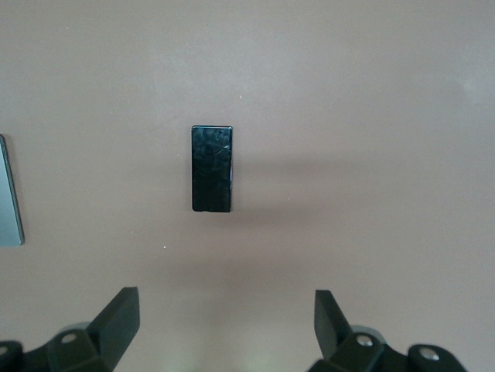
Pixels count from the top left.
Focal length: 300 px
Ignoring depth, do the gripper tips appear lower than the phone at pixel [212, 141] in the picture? Yes.
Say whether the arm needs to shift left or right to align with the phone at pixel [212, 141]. The phone at pixel [212, 141] is positioned to the gripper's left.
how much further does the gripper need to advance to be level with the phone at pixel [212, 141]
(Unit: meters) Along the tool axis, the phone at pixel [212, 141] sits beyond the tool tip by 0.378 metres.
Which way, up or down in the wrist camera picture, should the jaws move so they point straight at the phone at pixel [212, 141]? Aiming the end effector at the phone at pixel [212, 141] requires, in the camera image, a move up.
